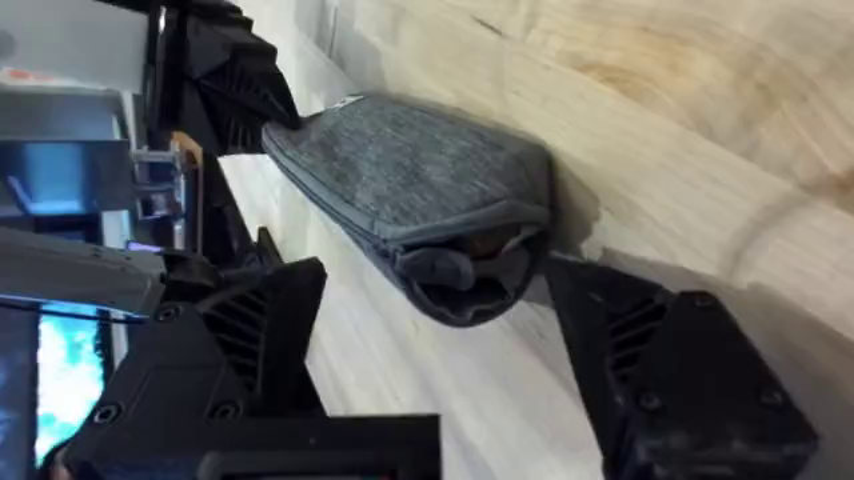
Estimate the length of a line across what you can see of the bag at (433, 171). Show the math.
True span ≈ 8.8 cm
Opposite edges: (359, 246), (482, 123)
Span in pixels = √((482 − 359)² + (246 − 123)²) = 174 px
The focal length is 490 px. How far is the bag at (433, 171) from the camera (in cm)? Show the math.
Depth = focal length × true span ÷ span in pixels = 490 × 8.8 ÷ 174 = 24.8 cm
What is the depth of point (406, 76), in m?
0.344
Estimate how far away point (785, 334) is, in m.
0.159
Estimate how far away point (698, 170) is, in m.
0.178
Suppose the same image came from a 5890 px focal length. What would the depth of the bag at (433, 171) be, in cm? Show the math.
Depth = focal length × true span ÷ span in pixels = 5890 × 8.8 ÷ 174 = 297.9 cm
